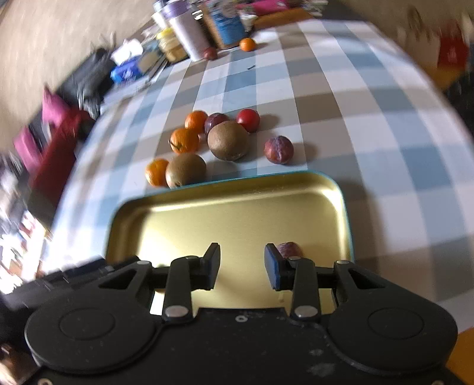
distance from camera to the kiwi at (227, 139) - 27.1 cm
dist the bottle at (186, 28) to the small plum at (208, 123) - 34.6 cm
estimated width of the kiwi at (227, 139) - 5.5 cm
